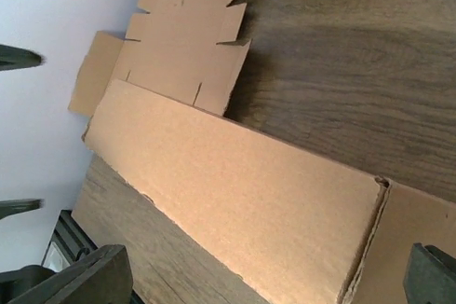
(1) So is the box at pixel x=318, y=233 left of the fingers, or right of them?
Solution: It's right for the box at pixel x=318, y=233.
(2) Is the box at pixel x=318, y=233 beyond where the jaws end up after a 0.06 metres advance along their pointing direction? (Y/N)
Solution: N
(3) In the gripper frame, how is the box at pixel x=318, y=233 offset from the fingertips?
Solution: Shift 0.019 metres to the right, 0.020 metres down and 0.037 metres forward.
